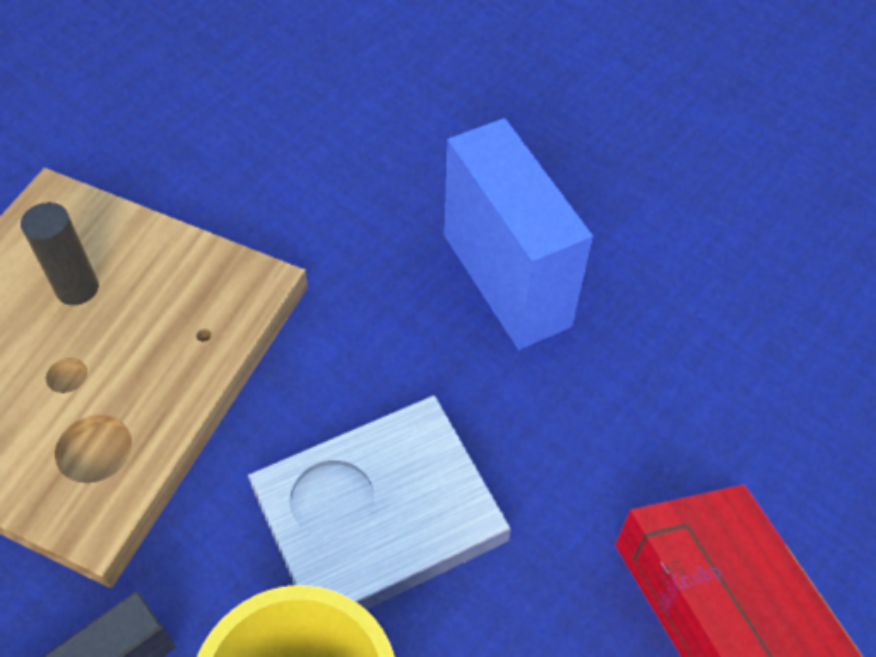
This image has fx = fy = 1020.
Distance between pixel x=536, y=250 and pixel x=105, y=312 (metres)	0.159 m
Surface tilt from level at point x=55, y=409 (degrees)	0°
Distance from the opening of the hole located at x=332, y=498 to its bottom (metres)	0.003 m
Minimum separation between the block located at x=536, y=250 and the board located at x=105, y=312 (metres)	0.059 m
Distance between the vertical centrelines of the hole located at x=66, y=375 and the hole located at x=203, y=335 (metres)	0.049 m
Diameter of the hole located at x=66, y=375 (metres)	0.014 m
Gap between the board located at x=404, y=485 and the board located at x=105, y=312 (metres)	0.023 m
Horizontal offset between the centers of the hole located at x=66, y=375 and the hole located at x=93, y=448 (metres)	0.032 m
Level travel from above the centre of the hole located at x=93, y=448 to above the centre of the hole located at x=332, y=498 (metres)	0.083 m
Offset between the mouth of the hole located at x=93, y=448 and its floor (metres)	0.008 m
